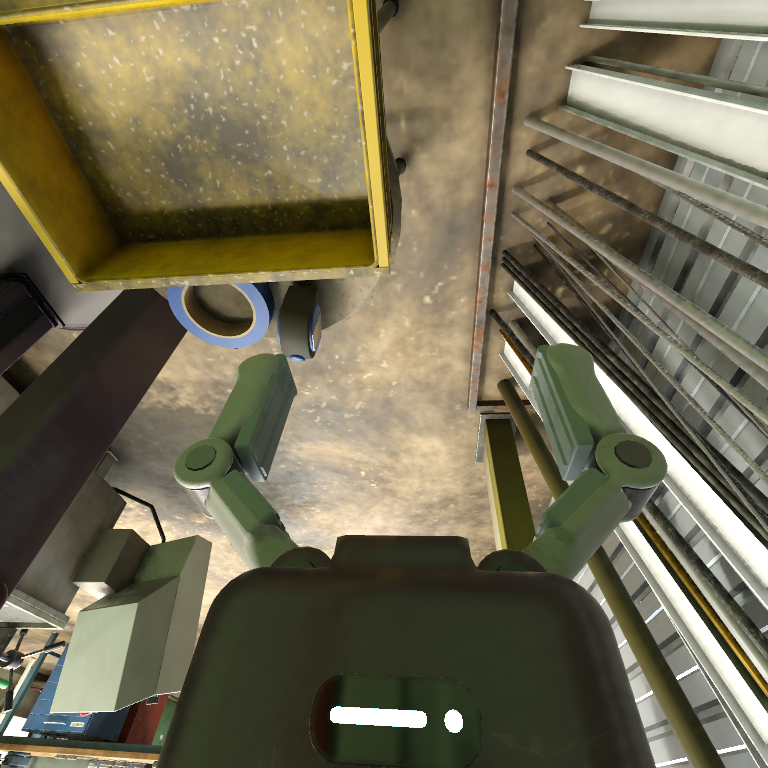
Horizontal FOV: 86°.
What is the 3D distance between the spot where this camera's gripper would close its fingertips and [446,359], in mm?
1237

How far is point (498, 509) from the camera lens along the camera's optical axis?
1.281 m

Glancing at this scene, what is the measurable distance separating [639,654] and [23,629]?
2171mm

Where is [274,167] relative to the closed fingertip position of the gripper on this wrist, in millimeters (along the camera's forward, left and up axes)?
(252, 107, 193)

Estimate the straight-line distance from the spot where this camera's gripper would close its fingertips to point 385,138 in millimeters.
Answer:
308

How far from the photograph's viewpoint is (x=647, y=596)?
3.531ft

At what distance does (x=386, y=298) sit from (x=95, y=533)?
61.98 inches

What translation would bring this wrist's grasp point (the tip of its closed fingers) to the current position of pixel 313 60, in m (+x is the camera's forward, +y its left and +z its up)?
(0.197, 0.062, 0.247)

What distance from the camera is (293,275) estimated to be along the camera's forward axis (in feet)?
1.192

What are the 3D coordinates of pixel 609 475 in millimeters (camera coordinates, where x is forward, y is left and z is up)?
(81, -45, -18)

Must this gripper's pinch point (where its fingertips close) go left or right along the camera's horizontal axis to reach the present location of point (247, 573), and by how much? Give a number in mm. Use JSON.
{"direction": "left", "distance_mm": 28}

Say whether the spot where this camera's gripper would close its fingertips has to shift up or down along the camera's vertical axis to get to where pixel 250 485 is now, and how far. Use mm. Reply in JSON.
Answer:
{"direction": "down", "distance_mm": 27}

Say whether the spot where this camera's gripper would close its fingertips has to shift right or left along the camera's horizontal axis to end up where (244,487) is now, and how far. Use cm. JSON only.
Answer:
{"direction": "left", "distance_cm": 3.7}

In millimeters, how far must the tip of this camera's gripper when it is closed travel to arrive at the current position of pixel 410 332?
1164

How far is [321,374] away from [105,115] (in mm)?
1084

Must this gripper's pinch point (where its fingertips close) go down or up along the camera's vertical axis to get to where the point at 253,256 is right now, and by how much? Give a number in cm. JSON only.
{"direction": "up", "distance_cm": 11.5}

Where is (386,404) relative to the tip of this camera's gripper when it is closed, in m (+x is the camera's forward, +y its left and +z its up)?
(1.383, -0.002, -0.080)

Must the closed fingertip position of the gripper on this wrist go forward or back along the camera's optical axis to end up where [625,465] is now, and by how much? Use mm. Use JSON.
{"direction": "back", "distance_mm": 39}

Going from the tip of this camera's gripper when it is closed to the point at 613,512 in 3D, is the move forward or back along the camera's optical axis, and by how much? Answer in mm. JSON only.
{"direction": "back", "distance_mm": 42}

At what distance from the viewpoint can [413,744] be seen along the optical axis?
1.71 inches
